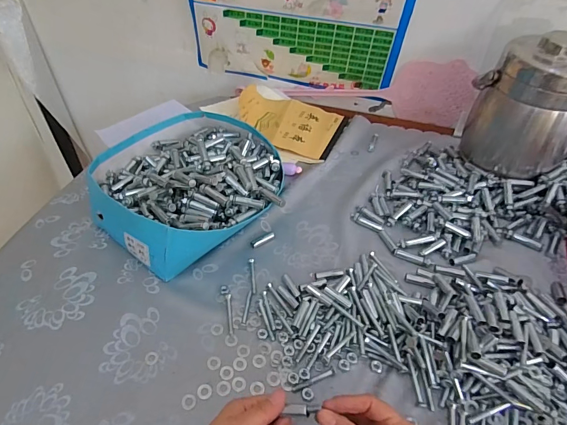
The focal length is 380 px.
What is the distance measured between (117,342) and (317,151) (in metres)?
0.489

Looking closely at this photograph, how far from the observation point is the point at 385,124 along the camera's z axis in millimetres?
857

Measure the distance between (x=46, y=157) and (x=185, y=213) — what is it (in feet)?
3.120

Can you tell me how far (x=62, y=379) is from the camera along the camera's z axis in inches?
16.49

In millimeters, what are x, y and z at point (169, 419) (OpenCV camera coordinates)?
(-124, 225, 399)

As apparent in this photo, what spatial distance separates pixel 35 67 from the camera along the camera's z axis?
41.42 inches

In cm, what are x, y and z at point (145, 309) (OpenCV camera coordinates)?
(-18.7, 13.1, 49.4)

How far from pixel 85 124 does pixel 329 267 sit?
1011 millimetres

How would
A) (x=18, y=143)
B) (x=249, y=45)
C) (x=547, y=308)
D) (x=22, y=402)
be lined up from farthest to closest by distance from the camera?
(x=18, y=143), (x=249, y=45), (x=547, y=308), (x=22, y=402)

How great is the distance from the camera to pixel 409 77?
831 millimetres

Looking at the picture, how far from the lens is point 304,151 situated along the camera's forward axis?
74.1 cm

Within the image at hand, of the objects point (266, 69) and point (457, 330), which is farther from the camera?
point (266, 69)

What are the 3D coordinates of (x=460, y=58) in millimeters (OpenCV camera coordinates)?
(344, -303, 775)

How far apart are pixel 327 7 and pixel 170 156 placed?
44.4 cm

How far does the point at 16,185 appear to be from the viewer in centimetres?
114.1

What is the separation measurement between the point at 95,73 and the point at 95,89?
4.7 cm

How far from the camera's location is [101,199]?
537 mm

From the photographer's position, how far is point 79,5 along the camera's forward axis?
95.0cm

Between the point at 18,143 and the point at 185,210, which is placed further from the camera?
the point at 18,143

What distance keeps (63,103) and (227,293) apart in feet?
3.306

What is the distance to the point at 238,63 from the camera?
0.883 metres

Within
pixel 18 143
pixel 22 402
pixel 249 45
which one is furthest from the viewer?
pixel 18 143

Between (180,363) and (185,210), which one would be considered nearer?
(180,363)
